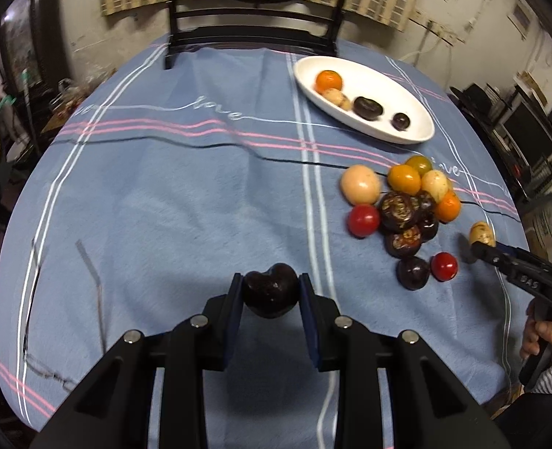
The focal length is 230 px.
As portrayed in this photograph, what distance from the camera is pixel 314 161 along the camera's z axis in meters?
0.24

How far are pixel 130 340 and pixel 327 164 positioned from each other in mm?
240

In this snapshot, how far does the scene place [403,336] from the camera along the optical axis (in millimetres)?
65

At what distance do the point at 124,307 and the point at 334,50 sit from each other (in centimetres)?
54.7

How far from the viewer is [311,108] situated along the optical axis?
11.43 inches

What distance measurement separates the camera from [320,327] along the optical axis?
79mm

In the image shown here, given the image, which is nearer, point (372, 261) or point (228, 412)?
point (228, 412)

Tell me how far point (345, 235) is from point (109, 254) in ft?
0.71

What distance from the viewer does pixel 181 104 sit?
0.26 meters

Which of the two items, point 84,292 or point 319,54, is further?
point 319,54

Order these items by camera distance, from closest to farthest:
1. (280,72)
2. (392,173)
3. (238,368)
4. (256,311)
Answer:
1. (256,311)
2. (238,368)
3. (392,173)
4. (280,72)

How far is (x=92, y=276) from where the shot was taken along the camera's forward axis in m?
0.14

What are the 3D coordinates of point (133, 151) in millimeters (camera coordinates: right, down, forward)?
(-160, -82, 208)

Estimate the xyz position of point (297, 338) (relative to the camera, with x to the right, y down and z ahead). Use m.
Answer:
(0.016, 0.085, 0.152)

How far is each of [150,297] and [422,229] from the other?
0.27 meters

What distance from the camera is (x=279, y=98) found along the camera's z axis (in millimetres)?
290

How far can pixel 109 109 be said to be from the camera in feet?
0.77

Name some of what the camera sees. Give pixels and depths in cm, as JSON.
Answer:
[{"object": "glossy dark heart-shaped fruit", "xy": [270, 290], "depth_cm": 11.1}, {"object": "white plate", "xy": [416, 113], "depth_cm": 32.4}, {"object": "blue striped tablecloth", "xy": [182, 209], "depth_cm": 18.9}]
